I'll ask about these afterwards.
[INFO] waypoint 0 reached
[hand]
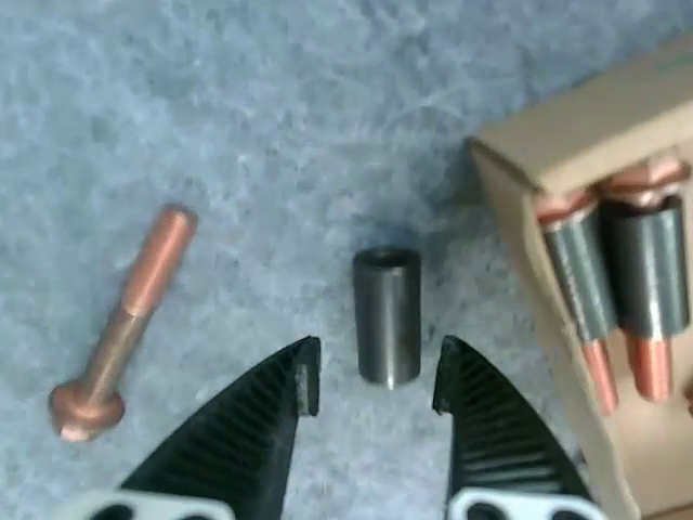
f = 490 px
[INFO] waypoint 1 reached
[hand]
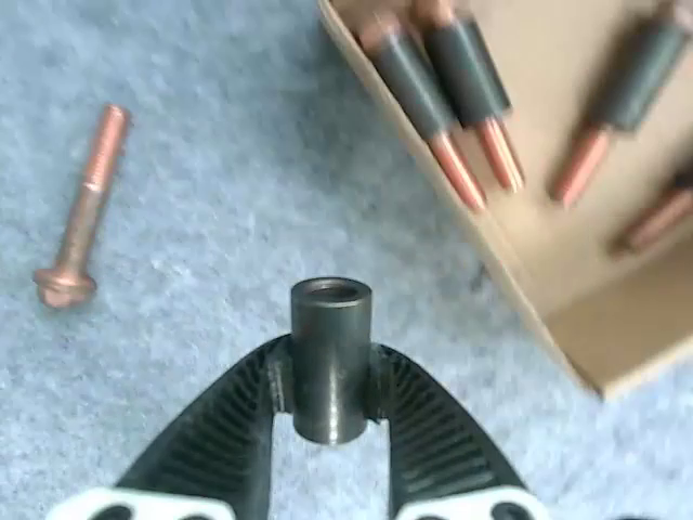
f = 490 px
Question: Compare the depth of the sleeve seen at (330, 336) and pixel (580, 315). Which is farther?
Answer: pixel (580, 315)

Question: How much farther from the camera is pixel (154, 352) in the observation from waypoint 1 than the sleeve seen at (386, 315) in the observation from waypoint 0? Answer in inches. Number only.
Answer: 2.8

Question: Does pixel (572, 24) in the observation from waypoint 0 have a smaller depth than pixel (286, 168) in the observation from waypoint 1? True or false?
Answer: True

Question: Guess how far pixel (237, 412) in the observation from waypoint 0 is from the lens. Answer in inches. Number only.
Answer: 3.8

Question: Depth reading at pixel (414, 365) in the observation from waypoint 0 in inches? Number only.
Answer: 5.2

